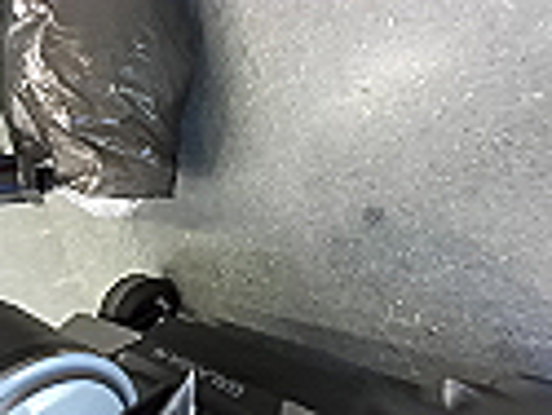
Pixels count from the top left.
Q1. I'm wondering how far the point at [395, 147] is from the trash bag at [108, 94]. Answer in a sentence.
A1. The segment joining the trash bag at [108, 94] and the point at [395, 147] has a length of 305 millimetres.

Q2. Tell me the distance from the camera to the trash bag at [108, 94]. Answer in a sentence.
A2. Along the camera's viewing axis, the trash bag at [108, 94] is 424 millimetres out.

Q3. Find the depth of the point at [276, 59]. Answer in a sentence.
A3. From the lens, the point at [276, 59] is about 441 millimetres away.

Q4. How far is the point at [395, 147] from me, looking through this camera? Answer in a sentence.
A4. The point at [395, 147] lies at roughly 393 millimetres from the camera.

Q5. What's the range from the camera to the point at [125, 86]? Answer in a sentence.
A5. The z-distance from the camera to the point at [125, 86] is 427 millimetres.

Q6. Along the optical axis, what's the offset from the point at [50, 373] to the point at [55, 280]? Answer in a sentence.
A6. From the camera, the point at [55, 280] is more distant than the point at [50, 373] by 872 millimetres.

